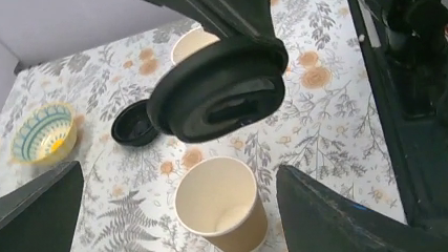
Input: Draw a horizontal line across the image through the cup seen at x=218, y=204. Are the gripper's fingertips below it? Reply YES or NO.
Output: NO.
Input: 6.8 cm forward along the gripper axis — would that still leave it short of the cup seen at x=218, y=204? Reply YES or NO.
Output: YES.
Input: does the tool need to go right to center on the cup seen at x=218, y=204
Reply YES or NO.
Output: YES.
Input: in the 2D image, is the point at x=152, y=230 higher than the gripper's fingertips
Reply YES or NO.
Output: NO.
